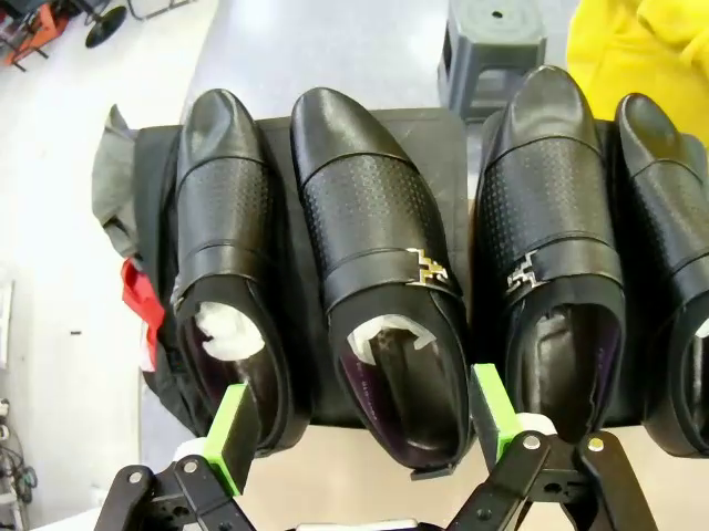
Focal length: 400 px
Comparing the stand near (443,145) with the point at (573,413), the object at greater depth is the stand near (443,145).
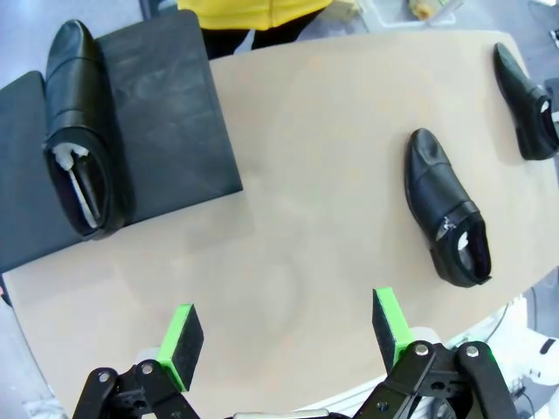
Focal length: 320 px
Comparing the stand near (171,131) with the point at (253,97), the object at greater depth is the point at (253,97).
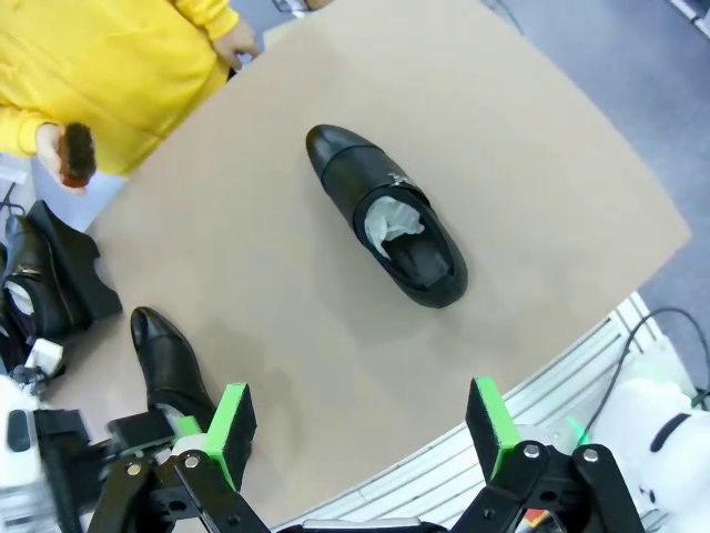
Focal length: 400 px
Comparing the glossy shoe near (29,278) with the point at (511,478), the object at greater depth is the glossy shoe near (29,278).
